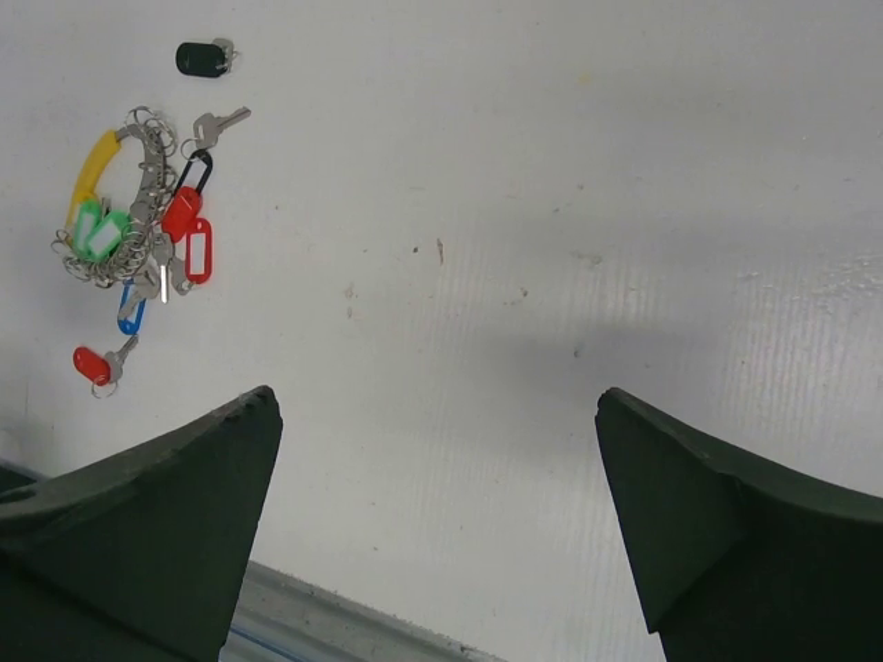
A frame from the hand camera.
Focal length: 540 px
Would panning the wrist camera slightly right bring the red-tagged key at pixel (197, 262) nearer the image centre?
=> no
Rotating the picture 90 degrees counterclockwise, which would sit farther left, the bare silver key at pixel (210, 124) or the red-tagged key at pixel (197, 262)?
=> the bare silver key
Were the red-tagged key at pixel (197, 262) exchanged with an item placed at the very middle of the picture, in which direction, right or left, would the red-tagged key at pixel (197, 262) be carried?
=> right
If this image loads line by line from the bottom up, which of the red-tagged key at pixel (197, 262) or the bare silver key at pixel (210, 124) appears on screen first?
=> the red-tagged key
